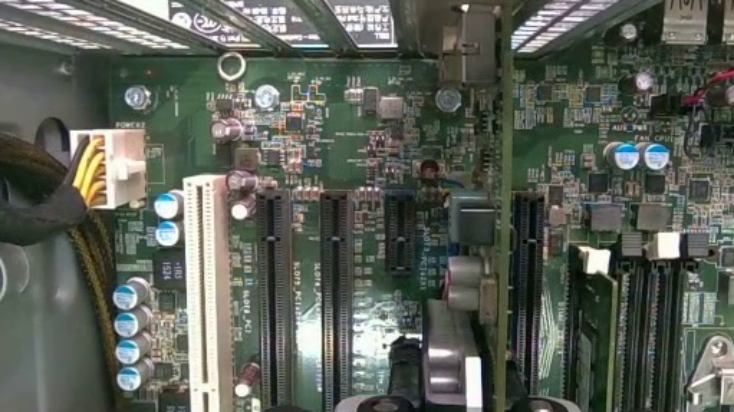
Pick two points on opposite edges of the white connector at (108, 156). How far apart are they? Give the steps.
Real size ≈ 2.3 cm
Opposite edges: (108, 129), (108, 208)
Apparent size = 208 - 129 = 79 px
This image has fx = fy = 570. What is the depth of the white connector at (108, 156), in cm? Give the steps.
Distance = focal length · real size / apparent size = 570 · 2.3 / 79 = 16.6 cm
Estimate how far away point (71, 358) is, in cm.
17.4
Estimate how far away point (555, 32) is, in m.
0.133
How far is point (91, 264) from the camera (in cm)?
17.8
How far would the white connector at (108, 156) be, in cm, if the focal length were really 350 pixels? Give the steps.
Distance = focal length · real size / apparent size = 350 · 2.3 / 79 = 10.2 cm
